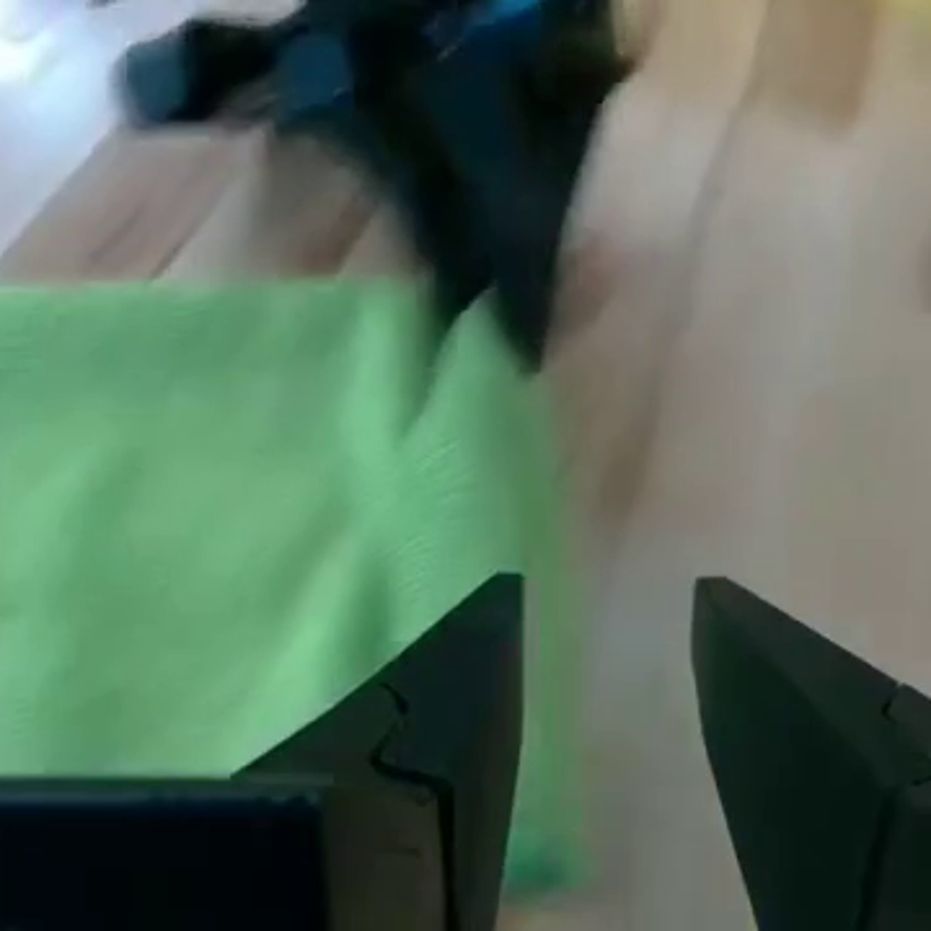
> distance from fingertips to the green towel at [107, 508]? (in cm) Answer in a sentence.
The green towel is 14.3 cm away.
